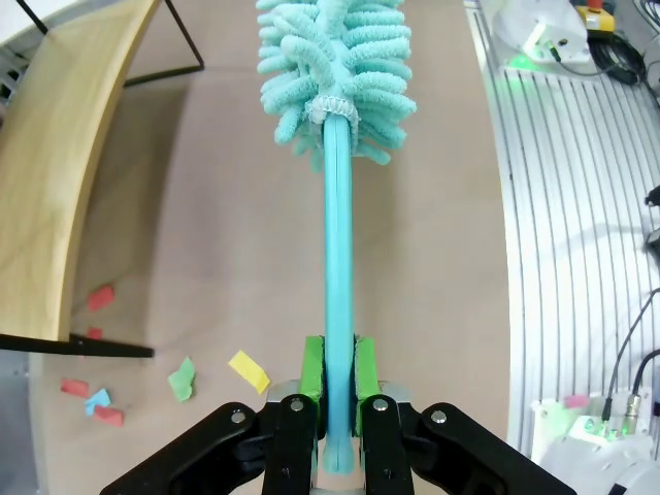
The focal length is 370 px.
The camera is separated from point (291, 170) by 43cm.
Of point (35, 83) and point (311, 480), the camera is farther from point (35, 83).
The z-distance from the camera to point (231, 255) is 41cm.
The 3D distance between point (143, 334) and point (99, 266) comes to 12cm.
